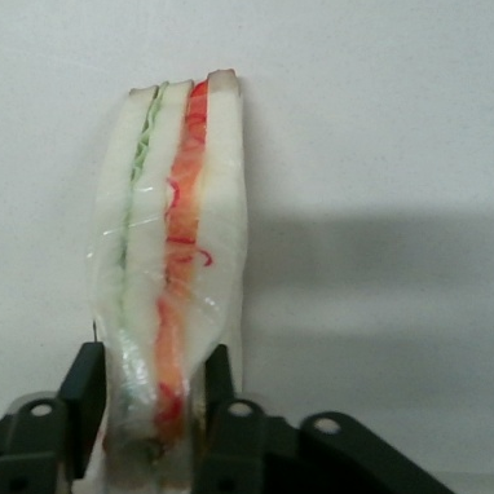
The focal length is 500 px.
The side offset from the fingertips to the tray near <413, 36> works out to 9.9 cm to the right.
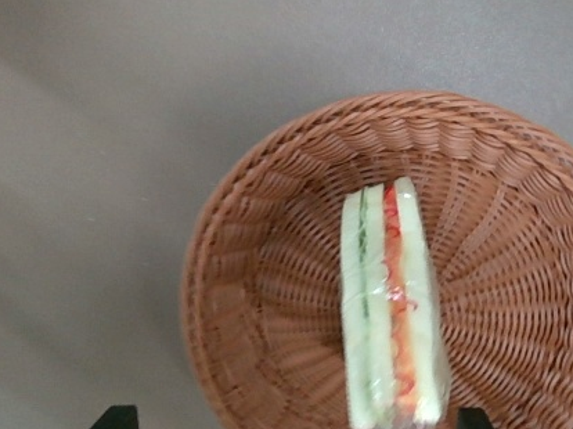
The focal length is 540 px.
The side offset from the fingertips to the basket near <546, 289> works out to 15.1 cm to the right.
